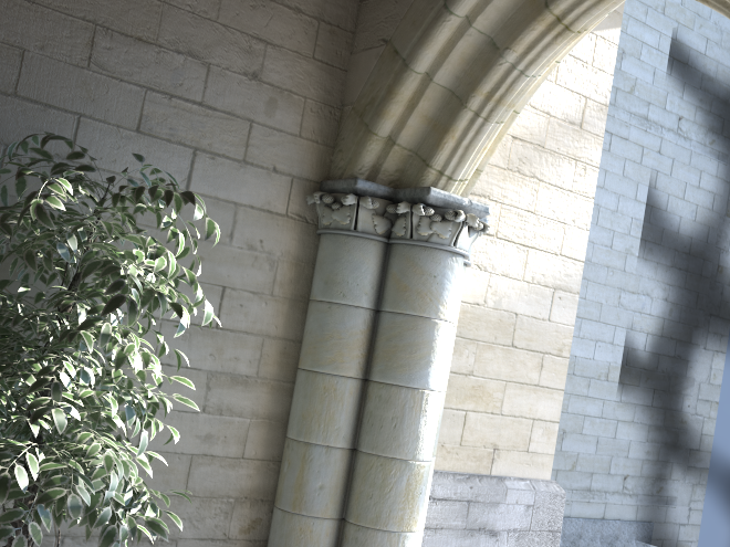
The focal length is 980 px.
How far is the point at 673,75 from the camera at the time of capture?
4635 millimetres

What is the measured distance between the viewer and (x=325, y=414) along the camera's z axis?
3.15m

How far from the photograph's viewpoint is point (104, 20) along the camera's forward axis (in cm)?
292

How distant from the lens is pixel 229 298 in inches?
125

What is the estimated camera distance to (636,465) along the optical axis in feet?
14.3

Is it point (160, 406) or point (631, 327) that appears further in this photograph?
point (631, 327)

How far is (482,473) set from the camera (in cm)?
381

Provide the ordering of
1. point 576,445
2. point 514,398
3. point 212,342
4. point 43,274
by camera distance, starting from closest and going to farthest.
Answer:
1. point 43,274
2. point 212,342
3. point 514,398
4. point 576,445

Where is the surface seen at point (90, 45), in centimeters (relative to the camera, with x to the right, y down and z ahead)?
(-79, -66, 290)

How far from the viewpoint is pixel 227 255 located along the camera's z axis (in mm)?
3158

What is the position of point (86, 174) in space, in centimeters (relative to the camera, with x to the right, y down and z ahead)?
(-81, -29, 290)

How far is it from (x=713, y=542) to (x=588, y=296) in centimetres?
311

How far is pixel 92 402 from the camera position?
2.45 metres

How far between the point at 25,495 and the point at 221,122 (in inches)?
54.5

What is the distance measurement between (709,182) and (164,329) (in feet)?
8.49

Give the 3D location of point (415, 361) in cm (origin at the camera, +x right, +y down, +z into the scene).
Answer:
(16, 28, 313)

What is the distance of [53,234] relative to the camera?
233 cm

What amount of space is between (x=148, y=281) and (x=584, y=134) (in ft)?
7.58

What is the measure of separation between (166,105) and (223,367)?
0.84 m

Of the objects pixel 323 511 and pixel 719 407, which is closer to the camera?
pixel 323 511

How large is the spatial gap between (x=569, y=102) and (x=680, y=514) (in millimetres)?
1817

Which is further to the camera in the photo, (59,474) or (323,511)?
(323,511)

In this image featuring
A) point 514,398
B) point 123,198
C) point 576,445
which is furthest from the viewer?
point 576,445
